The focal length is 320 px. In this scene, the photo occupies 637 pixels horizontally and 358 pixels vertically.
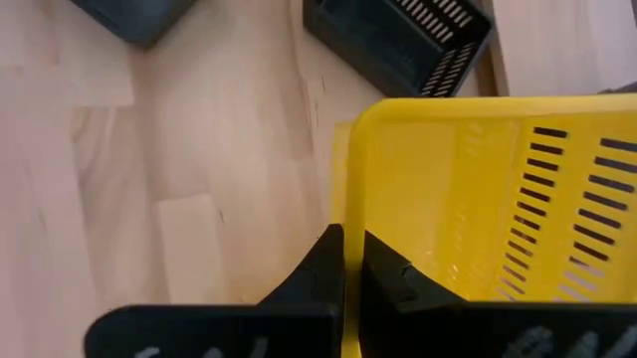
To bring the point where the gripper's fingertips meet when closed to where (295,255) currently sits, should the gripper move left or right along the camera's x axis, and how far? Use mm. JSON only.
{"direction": "left", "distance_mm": 28}

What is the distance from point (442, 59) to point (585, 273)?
25.7cm

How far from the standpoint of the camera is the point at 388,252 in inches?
3.22

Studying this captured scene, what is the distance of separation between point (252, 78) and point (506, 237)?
0.225 metres

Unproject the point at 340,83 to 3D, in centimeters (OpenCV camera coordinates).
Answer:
(2.3, -9.2, 30.1)

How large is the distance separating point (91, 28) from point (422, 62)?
293mm

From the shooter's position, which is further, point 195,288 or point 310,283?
point 195,288

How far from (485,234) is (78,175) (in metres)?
0.272

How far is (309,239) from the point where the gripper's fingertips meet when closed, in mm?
177

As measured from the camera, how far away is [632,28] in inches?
14.14

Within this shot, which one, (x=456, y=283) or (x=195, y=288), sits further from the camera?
(x=195, y=288)

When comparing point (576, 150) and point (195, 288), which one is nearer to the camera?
point (576, 150)

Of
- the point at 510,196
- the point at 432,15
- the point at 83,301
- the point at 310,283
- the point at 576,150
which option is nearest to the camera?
the point at 310,283

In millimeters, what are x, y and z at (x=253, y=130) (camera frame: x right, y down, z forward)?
(-53, -43, 275)

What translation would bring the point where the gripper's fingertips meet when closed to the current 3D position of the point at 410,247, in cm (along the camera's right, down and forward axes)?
(3.5, 1.3, 4.6)

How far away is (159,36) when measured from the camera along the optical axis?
0.832 ft

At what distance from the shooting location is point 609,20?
349 mm

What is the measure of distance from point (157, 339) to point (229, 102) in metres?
0.257

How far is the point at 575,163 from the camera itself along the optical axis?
12.5cm

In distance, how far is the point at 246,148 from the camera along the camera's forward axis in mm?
272

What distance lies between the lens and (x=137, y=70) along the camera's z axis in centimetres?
25.2

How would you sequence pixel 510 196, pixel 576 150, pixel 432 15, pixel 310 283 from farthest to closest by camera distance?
1. pixel 432 15
2. pixel 510 196
3. pixel 576 150
4. pixel 310 283

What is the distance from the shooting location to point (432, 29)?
320 millimetres

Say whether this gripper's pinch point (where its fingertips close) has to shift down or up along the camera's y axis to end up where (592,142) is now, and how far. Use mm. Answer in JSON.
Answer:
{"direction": "up", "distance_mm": 33}

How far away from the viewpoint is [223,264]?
0.260 meters

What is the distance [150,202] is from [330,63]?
0.197 m

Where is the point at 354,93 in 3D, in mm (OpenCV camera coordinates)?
(37, -82, 305)
